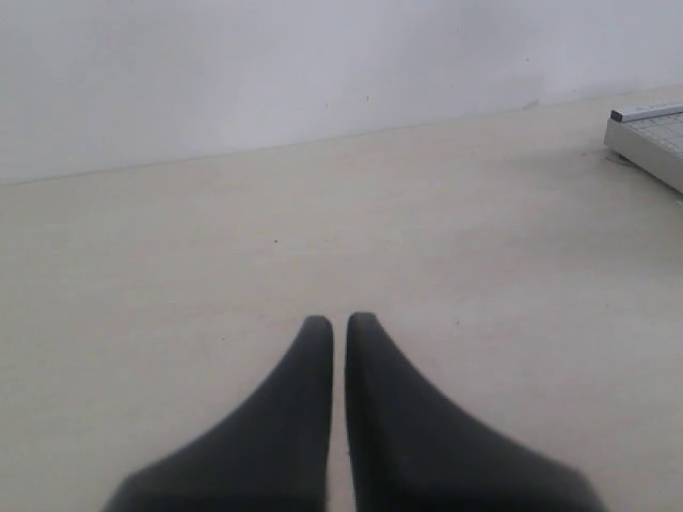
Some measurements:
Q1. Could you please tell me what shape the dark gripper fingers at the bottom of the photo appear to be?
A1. Tapered, roughly triangular

Q2. What depth would a depth sensor at the camera report for the point at [154, 209] in metres?
A2. 0.553 m

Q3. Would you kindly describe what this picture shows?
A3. Two dark gripper fingers point over a mostly bare, pale surface in front of a whitish wall, with a light-coloured object with a grid-like top partly visible at the right edge.

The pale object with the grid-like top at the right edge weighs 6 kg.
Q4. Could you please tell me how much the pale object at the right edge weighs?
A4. 6 kg

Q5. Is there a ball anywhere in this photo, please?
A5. No, there isn't.

Q6. Which one is closer to the lens, the spot at [652, 136] or the point at [46, 490], in this image?
A6. The point at [46, 490]

